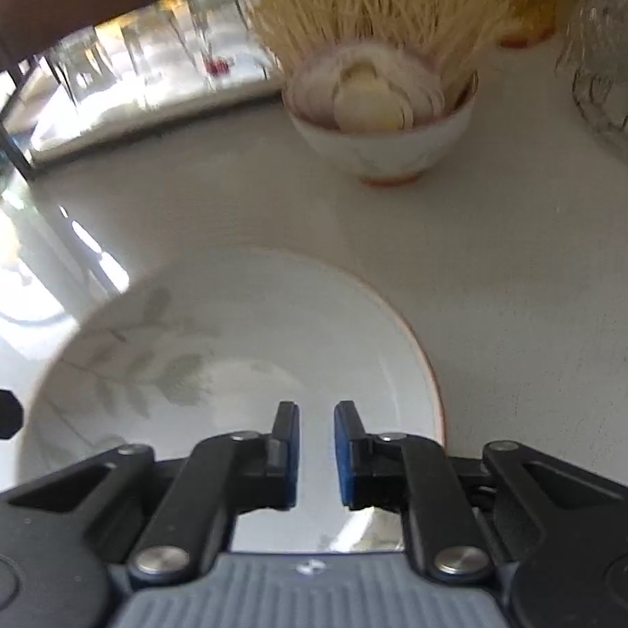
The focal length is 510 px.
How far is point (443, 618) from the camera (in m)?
0.046
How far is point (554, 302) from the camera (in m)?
0.250
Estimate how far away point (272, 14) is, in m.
0.289
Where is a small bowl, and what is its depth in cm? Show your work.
Position in the image: (383, 159)
Edges: (313, 150), (469, 125)
Size in the image = sqrt((469 - 313)^2 + (150 - 125)^2) = 158 px
True size: about 9.1 cm
Depth = focal length * true size / size in the image = 510 * 9.1 / 158 = 29.4 cm
